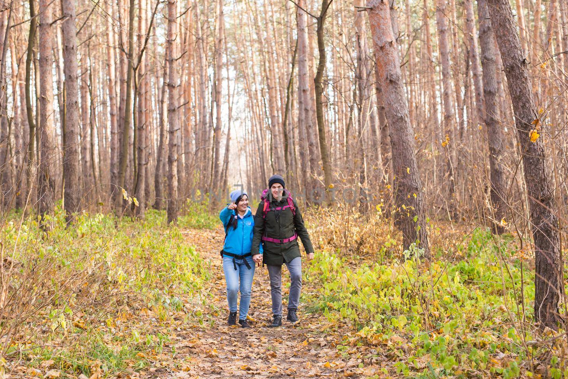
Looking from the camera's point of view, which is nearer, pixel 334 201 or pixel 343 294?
pixel 343 294

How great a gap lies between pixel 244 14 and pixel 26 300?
2595 centimetres

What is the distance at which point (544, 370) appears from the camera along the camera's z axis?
3.01 metres

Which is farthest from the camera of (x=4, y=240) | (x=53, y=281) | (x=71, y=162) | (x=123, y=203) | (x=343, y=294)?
(x=123, y=203)

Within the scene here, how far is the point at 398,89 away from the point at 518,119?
3.45m

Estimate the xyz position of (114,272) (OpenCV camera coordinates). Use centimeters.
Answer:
(-176, 86, 486)

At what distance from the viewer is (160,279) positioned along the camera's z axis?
658cm

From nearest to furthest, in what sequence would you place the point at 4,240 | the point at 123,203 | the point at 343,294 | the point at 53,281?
the point at 4,240, the point at 53,281, the point at 343,294, the point at 123,203

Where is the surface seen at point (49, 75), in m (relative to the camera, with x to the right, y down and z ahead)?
(-4.46, -2.16, 8.95)

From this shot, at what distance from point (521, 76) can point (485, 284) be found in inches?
126

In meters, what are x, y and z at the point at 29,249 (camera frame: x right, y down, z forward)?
(-2.49, 0.59, 4.60)

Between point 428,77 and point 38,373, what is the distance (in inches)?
864

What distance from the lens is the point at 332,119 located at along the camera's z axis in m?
29.9

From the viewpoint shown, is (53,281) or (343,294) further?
(343,294)

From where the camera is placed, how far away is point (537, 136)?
3446 mm

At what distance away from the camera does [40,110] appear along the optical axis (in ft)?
29.6

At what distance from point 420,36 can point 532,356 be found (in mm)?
24254

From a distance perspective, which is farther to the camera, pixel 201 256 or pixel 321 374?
pixel 201 256

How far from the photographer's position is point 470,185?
27.2 ft

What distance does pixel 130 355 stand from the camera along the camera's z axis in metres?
4.17

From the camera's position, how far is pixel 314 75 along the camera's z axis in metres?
22.8

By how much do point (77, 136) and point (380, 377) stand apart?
7879 millimetres

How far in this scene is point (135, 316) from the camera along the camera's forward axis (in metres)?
5.25
